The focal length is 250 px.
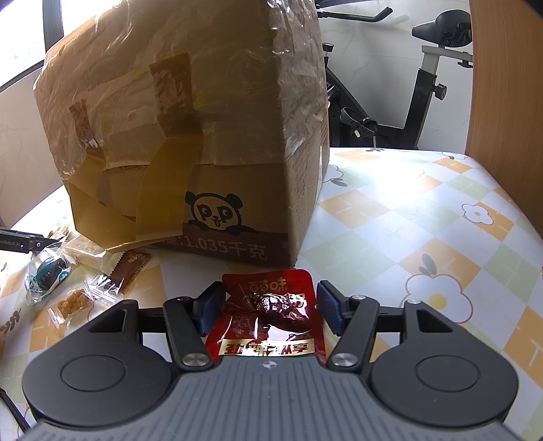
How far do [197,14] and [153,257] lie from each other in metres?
0.205

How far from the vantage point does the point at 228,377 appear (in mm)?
51

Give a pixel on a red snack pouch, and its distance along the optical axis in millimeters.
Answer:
(272,315), 128 millimeters

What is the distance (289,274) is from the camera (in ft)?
0.486

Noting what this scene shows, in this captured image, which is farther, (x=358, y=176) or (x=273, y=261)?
(x=358, y=176)

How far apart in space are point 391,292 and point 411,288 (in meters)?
0.016

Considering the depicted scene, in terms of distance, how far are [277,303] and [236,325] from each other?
1.00 inches

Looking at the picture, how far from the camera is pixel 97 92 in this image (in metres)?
0.140

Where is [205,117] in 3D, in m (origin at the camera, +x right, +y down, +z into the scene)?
(-0.038, -0.062, 0.135)

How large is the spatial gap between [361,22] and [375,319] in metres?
1.377

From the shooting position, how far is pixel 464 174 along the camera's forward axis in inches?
11.50

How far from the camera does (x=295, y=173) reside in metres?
0.163

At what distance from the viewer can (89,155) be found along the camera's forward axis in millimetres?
181

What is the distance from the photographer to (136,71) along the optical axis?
12.4 cm

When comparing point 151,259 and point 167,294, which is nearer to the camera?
point 167,294

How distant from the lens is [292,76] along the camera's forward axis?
134 mm

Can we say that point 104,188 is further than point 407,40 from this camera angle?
No

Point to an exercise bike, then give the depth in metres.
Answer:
(424, 85), 0.627 metres

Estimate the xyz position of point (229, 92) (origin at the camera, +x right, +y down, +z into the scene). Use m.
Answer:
(-0.022, -0.071, 0.123)
